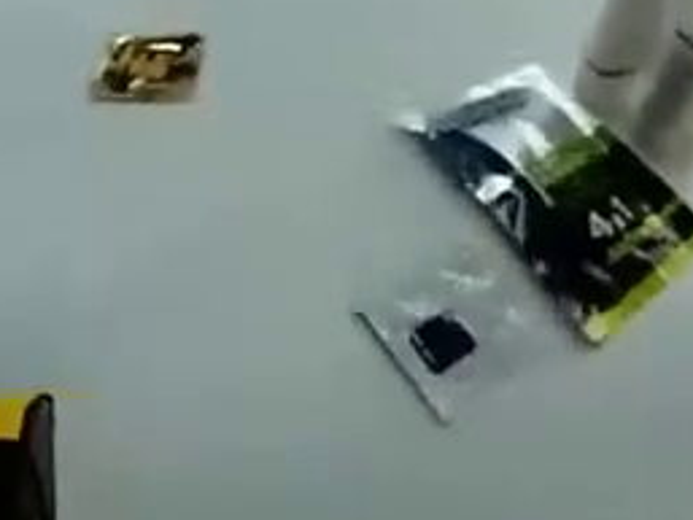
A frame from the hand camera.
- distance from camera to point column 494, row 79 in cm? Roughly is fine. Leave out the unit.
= 34
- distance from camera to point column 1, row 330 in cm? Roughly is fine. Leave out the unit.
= 22
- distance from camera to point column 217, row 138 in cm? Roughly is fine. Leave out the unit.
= 29
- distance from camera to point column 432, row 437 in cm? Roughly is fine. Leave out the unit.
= 22
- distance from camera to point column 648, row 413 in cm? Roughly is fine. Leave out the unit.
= 22
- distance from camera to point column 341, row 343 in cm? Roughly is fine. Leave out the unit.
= 24
